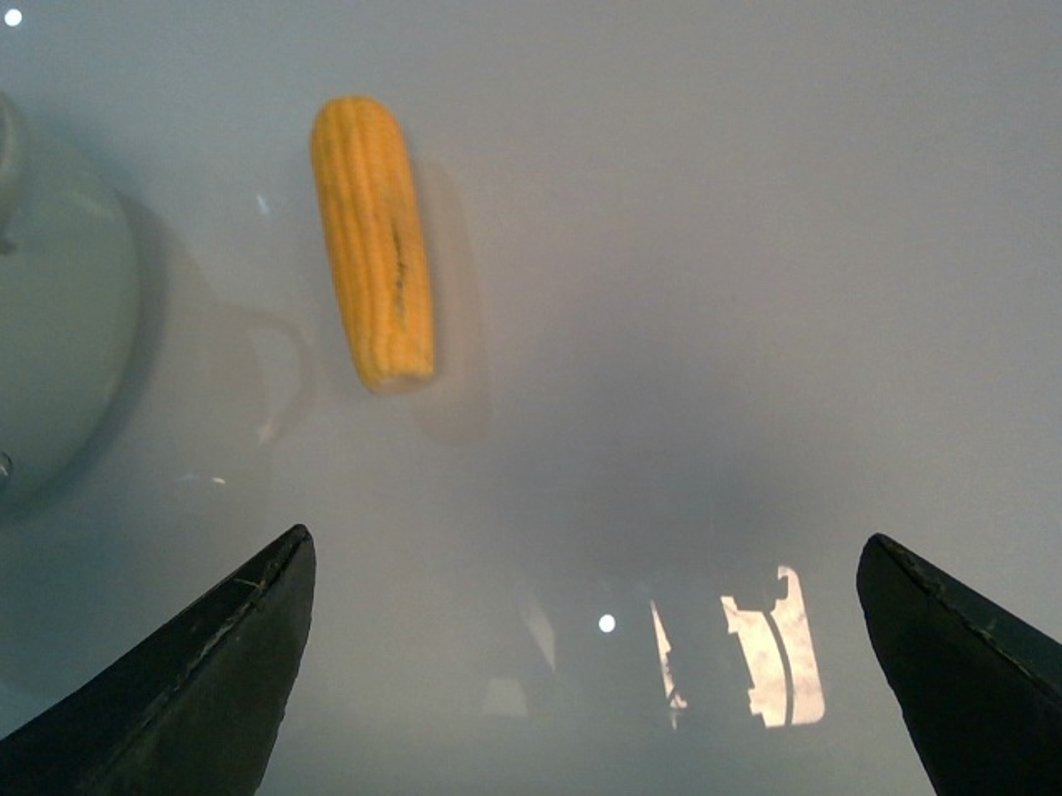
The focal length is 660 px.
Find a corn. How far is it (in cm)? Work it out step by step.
Pixel: (367, 198)
Edge pixels: (348, 96), (401, 390)
Apparent span = √((401 − 348)² + (390 − 96)²) = 299 px
True span ≈ 15.1 cm
Depth = focal length × true span / apparent span = 660 × 15.1 / 299 = 33.3 cm
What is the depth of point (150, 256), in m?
0.405
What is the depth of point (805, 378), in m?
0.323
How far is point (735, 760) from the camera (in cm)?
30.2
